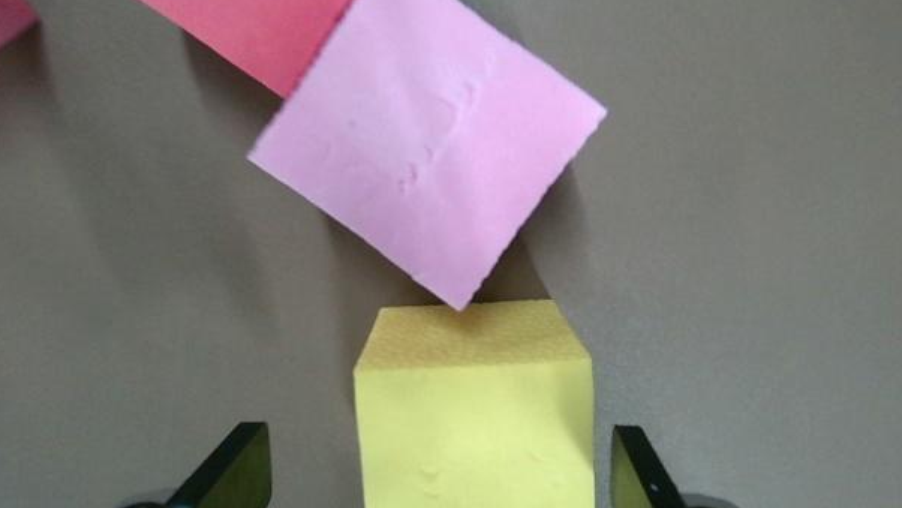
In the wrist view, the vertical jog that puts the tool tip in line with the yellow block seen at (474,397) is 1 inch up.
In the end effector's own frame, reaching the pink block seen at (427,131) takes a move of 0 inches left, 4 inches up and 1 inch back.
